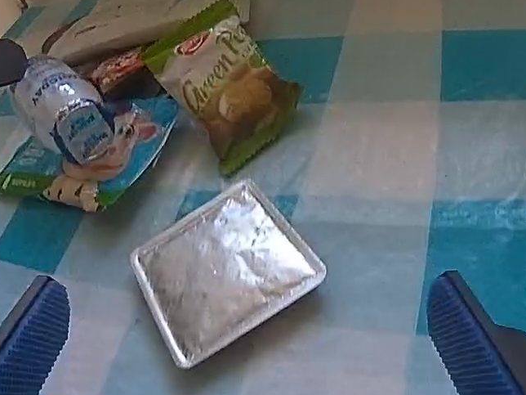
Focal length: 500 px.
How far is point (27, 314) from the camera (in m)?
0.092
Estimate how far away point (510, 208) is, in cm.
17.3
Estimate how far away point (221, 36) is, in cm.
24.8
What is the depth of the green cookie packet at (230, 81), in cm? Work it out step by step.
Physical span ≈ 4.4 cm
Edge pixels: (190, 110), (265, 58)
Span in the image = √((265 - 190)² + (110 - 58)²) = 91 px
Distance from the camera = focal length · physical span / span in the image = 500 · 4.4 / 91 = 24.2 cm
